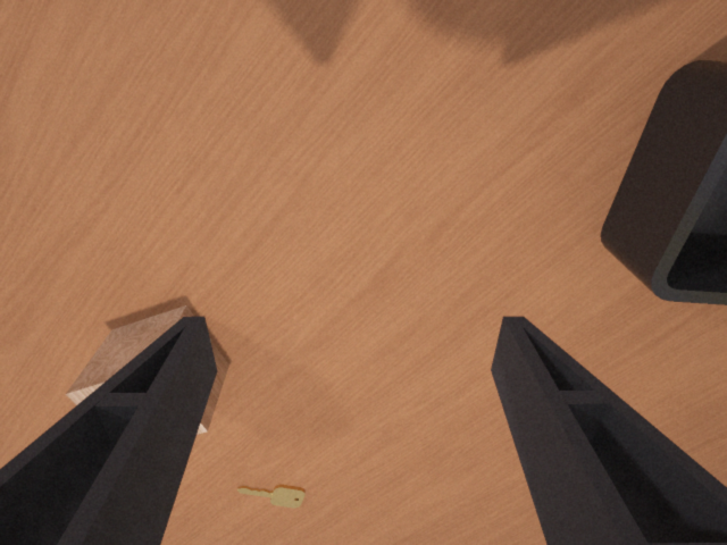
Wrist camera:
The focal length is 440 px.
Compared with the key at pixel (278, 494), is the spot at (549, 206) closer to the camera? Yes
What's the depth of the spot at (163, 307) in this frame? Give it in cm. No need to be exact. 26 cm
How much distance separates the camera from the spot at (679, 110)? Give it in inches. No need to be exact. 8 in
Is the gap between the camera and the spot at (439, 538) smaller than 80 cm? Yes
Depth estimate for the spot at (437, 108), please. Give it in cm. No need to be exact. 21 cm
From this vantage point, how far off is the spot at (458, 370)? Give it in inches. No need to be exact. 12 in
